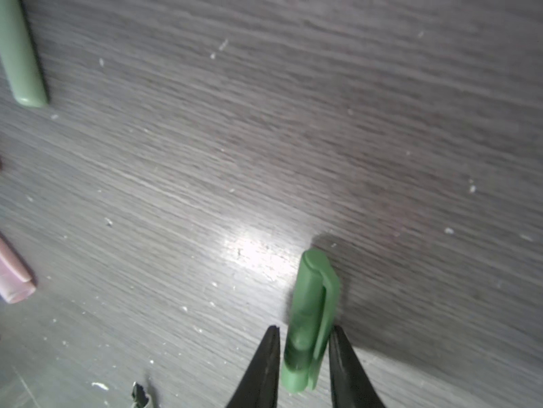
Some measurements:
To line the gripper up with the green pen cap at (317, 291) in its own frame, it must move 2.3 centimetres up.
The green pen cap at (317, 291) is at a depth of 8.4 centimetres.
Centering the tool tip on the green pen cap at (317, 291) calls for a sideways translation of 0.5 centimetres to the right.
